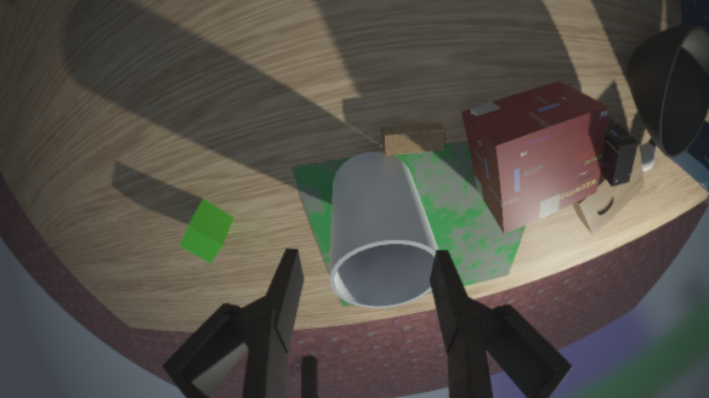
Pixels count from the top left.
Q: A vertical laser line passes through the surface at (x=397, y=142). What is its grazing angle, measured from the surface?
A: approximately 90°
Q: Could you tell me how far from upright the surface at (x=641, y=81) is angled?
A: approximately 29°
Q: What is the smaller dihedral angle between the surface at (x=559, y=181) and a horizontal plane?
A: approximately 0°
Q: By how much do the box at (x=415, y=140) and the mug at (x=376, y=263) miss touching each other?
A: approximately 5mm
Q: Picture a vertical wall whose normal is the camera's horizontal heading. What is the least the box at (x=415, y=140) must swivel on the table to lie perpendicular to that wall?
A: approximately 86°
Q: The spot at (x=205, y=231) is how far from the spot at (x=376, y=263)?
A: approximately 163mm
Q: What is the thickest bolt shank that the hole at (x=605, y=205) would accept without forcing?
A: approximately 31mm
